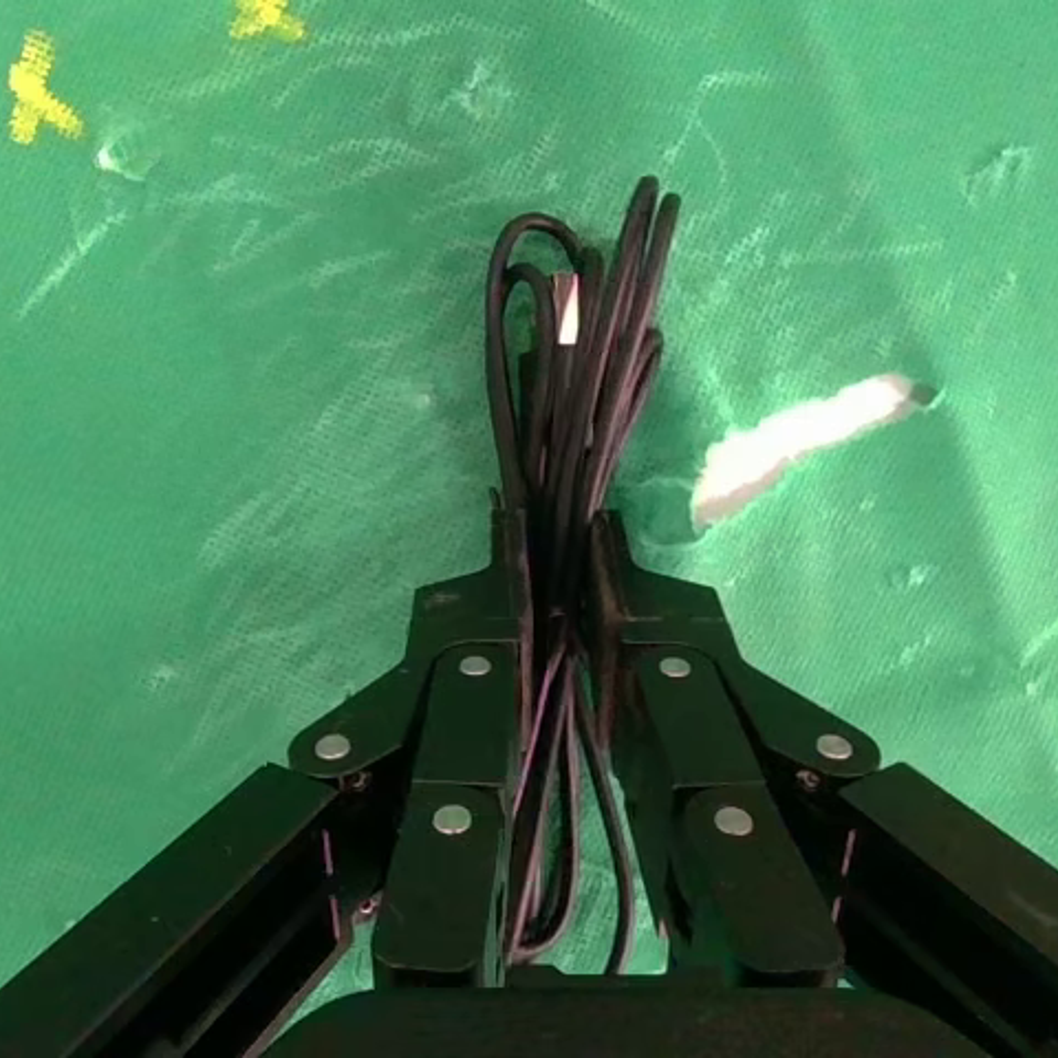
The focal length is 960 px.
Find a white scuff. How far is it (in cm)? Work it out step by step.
Location: (794, 441)
Edge pixels: (691, 496), (904, 375)
Span in the image = sqrt((904 - 691)**2 + (496 - 375)**2) = 245 px
Real span ~ 4.6 cm
Depth = focal length * real span / span in the image = 960 * 4.6 / 245 = 18.0 cm
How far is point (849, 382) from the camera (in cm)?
17.5
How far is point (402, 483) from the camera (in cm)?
16.9
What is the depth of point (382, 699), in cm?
10.9
